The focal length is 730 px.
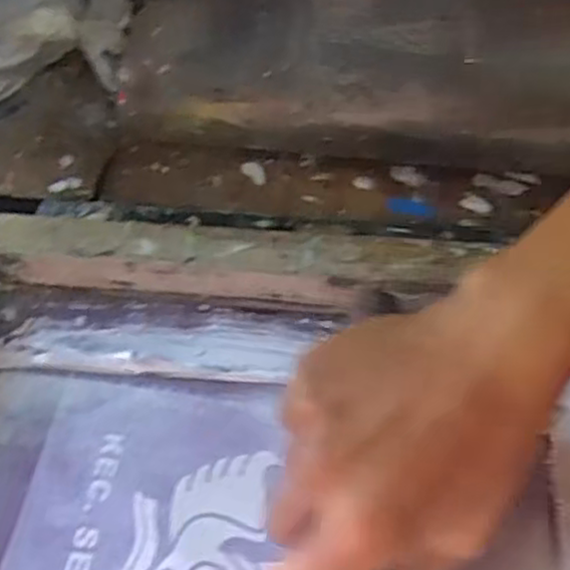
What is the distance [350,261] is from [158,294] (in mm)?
126

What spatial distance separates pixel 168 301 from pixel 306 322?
8.8 cm

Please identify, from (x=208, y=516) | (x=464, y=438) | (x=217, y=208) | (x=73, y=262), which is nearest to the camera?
(x=464, y=438)

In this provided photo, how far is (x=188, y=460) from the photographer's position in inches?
16.38

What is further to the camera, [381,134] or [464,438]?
[381,134]

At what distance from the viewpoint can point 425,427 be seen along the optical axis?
0.881 ft

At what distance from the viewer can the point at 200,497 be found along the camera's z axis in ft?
1.332

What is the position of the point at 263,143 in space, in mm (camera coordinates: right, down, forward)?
(-15, -101, 510)

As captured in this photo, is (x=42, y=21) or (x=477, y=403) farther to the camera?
(x=42, y=21)

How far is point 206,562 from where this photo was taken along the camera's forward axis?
0.390 m

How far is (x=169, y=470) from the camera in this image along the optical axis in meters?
0.414

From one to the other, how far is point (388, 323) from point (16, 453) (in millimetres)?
241

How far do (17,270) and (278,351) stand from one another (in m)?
0.172

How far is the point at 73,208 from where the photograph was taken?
0.521 m

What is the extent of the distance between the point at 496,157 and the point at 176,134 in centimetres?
22.3

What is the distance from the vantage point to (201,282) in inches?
17.51

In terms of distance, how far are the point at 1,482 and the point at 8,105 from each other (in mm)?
300

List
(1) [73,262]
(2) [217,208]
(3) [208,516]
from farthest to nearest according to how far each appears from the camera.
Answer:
(2) [217,208] > (1) [73,262] > (3) [208,516]

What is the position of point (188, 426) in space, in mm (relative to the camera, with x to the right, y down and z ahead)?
(-55, 78, 425)

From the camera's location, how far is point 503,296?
28.7 centimetres

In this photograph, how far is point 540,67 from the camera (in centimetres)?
46.4

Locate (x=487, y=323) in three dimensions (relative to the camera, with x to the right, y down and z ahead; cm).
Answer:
(7.7, 1.3, 28.3)
